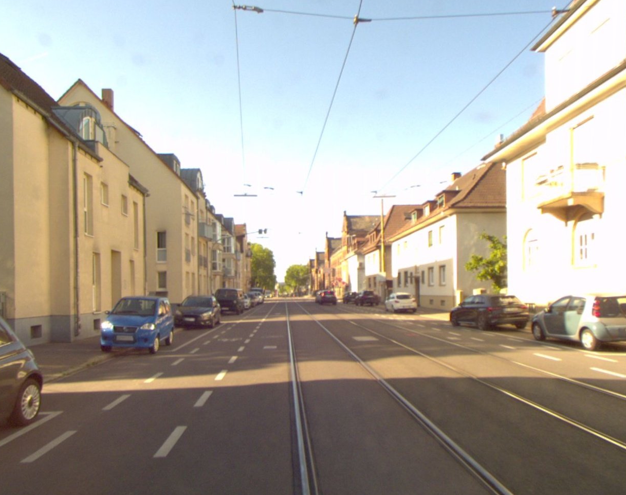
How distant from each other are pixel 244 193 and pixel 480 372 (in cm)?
2592

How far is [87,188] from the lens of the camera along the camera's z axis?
1660 cm

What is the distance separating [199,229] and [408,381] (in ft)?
101

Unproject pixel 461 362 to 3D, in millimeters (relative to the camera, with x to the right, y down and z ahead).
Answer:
(3389, 2668, 10705)

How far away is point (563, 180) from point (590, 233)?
7.64 ft

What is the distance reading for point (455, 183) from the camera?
1827 inches

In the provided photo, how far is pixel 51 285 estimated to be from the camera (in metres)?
14.4

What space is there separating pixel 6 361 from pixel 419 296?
38388 millimetres

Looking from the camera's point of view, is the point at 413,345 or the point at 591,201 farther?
the point at 591,201

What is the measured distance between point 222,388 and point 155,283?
24619 millimetres

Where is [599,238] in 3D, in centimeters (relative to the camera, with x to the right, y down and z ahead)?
(1010, -25, 1716)

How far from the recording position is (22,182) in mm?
13232

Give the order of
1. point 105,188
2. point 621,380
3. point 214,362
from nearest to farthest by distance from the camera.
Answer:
point 621,380 < point 214,362 < point 105,188

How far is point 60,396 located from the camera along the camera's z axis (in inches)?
304

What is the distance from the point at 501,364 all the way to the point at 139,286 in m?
16.6

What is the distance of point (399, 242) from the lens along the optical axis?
47915 mm

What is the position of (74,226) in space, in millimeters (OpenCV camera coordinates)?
(-7776, -668, 15047)

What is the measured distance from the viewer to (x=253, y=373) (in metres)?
9.44

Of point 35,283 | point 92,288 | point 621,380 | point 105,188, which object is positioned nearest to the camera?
point 621,380

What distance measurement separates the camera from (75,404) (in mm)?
7129

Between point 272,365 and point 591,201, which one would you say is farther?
point 591,201

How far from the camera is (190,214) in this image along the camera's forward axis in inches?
1326

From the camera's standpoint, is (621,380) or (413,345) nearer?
(621,380)
